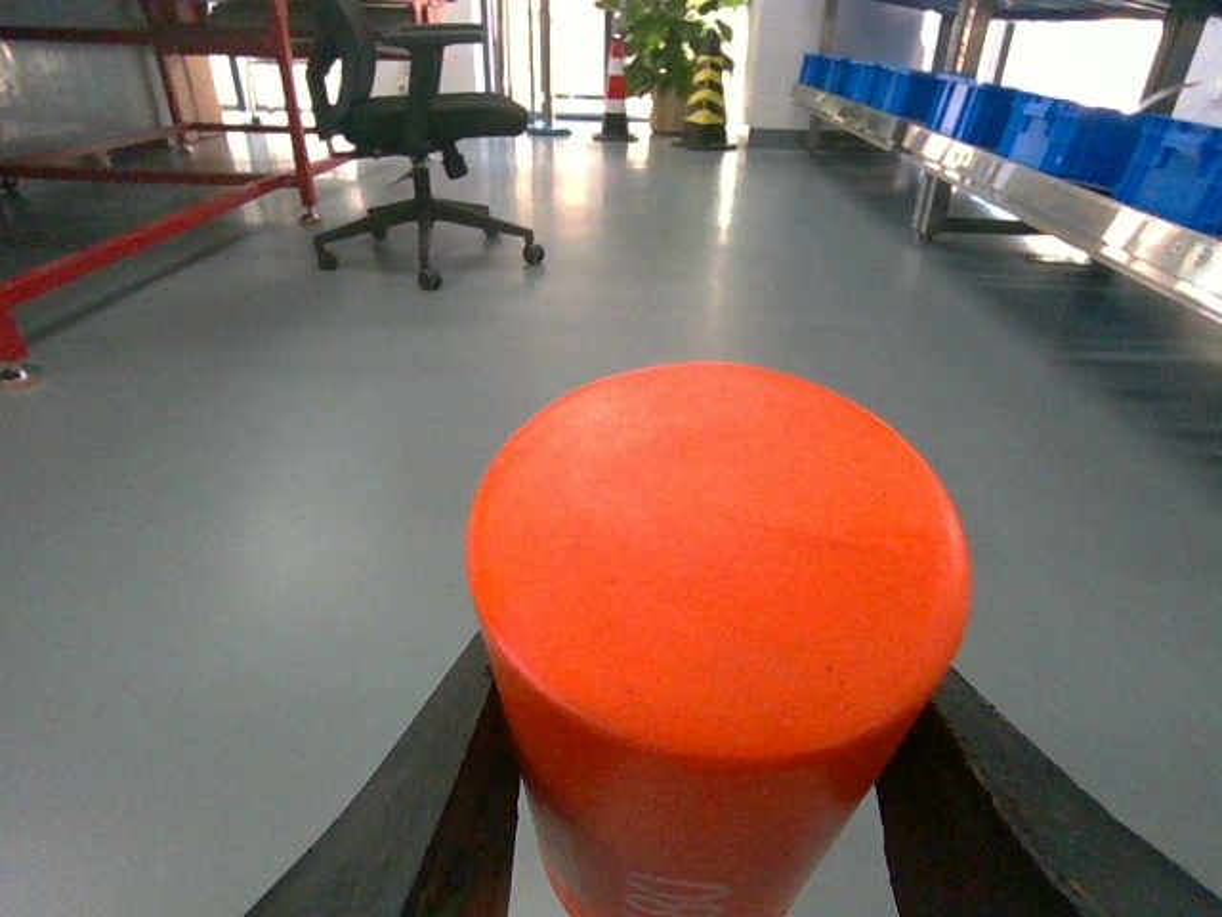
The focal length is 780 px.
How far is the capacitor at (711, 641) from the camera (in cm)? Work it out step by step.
Physical size ≈ 4.2 cm
Edges: (501, 698), (969, 572)
Size in pixels = √((969 - 501)² + (698 - 572)²) = 485 px
Distance from the camera = focal length × physical size / size in pixels = 780 × 4.2 / 485 = 6.8 cm
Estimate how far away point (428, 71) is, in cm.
189.1
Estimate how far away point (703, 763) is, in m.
0.060
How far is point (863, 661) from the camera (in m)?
0.062
